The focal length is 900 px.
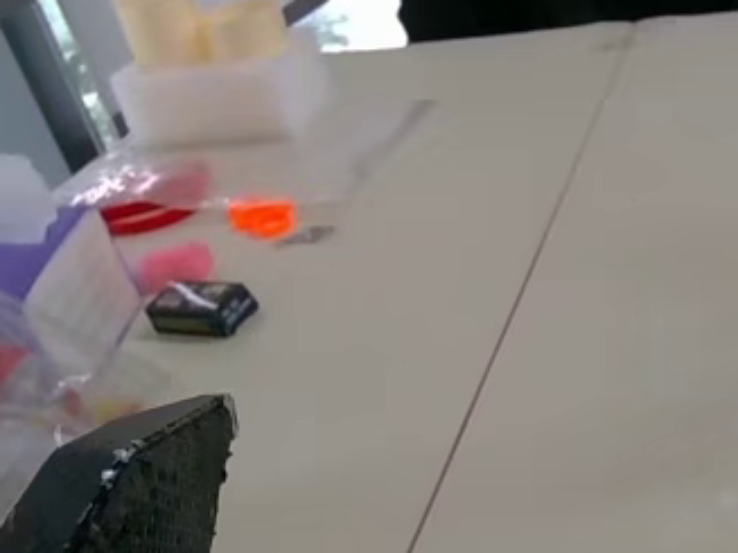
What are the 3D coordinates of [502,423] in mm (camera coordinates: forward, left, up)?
(313, -48, -53)

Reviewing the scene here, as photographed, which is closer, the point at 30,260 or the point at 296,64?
the point at 30,260

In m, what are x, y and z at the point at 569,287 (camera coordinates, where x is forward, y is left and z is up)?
(0.382, -0.087, -0.005)

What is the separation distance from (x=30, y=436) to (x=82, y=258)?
155 millimetres

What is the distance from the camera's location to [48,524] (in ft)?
0.222

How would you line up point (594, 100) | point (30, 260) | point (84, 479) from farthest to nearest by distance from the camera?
point (594, 100) → point (30, 260) → point (84, 479)

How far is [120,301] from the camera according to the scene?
0.455 metres

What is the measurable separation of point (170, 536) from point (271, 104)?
2.017ft

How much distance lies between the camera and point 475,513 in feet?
0.908

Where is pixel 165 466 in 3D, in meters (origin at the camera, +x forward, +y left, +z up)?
(0.082, 0.019, -0.017)

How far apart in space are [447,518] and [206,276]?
0.257 m

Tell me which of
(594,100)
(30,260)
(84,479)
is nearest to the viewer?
(84,479)

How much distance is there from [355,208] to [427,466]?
23.6cm

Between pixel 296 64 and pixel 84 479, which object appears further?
pixel 296 64

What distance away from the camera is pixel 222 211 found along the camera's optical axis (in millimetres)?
577

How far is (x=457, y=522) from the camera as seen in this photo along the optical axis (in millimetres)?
276

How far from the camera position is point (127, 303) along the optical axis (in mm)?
463

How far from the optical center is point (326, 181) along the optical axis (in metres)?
0.572

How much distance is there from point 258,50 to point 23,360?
17.09 inches

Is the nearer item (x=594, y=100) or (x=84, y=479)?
(x=84, y=479)

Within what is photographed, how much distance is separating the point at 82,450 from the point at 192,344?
1.182ft

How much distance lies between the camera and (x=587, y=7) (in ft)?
2.724

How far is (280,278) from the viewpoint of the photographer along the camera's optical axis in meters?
0.469
